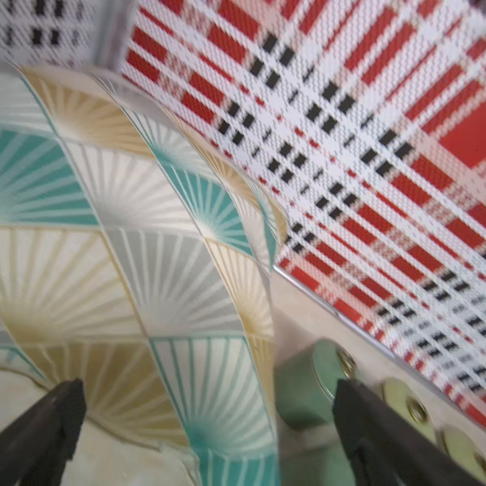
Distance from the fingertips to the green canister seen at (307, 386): 26.8 cm.
